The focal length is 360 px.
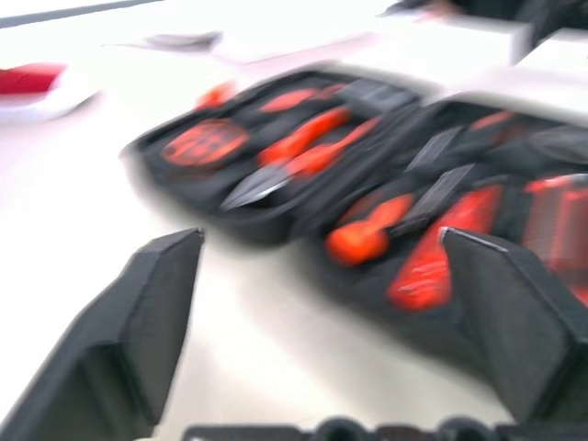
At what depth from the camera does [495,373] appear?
0.08 m

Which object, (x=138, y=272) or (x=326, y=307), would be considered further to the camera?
(x=326, y=307)

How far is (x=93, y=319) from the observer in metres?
0.06

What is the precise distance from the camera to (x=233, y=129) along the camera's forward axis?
278 mm

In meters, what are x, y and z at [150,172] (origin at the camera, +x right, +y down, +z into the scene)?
(-0.090, -0.032, 0.228)

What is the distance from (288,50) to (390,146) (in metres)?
0.36

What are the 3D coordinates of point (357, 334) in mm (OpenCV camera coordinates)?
(29, 50, 163)

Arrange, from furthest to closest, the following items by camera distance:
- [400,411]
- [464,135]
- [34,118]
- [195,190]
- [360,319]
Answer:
[34,118] → [464,135] → [195,190] → [360,319] → [400,411]

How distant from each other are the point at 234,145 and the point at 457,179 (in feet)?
0.49

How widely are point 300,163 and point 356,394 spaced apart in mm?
142

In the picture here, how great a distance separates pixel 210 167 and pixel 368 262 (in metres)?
0.12

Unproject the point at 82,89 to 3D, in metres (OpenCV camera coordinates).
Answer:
(-0.229, -0.146, 0.390)

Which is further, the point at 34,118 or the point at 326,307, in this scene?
the point at 34,118

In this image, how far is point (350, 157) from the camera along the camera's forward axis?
23.7 centimetres

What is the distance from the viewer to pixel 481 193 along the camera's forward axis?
0.708ft

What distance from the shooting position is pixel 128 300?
65 mm

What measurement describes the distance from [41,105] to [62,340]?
15.26 inches

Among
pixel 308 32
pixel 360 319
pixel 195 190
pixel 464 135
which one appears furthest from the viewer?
pixel 308 32

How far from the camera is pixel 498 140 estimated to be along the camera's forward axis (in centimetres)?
26.9

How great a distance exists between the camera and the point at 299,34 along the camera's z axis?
54.6cm

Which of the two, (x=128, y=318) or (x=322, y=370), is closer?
(x=128, y=318)

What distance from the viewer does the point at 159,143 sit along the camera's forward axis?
258mm

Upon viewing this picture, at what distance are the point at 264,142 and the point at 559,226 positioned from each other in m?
0.19
